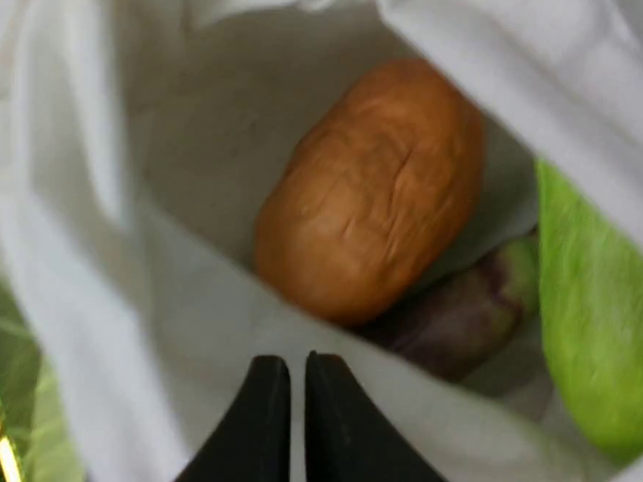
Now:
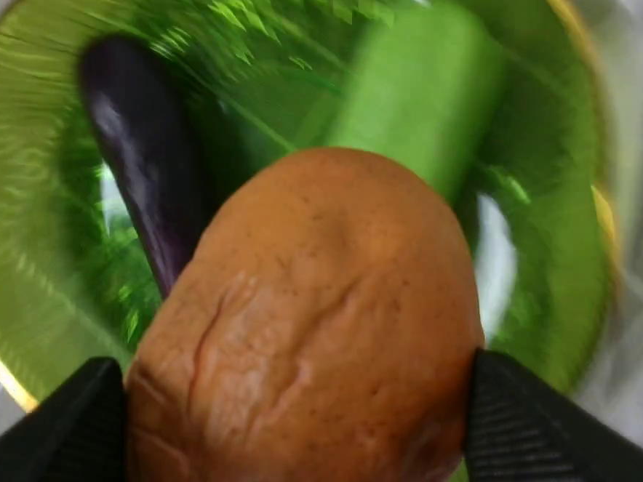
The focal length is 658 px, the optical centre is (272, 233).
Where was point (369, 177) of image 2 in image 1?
moved
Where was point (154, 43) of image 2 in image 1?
out of view
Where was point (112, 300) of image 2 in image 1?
out of view
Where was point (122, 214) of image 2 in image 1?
out of view
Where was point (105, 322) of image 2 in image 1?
out of view
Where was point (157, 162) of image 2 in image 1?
out of view
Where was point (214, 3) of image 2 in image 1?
out of view
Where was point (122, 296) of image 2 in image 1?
out of view
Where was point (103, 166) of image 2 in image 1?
out of view
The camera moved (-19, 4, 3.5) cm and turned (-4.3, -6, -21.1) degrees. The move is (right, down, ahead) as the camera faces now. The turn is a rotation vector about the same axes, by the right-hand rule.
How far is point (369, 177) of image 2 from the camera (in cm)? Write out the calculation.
In image 1: it moved, so can't triangulate
Estimated depth ≈ 11.2 cm
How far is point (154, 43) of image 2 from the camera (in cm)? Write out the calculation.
In image 1: out of view, so can't triangulate
Estimated depth ≈ 29.1 cm
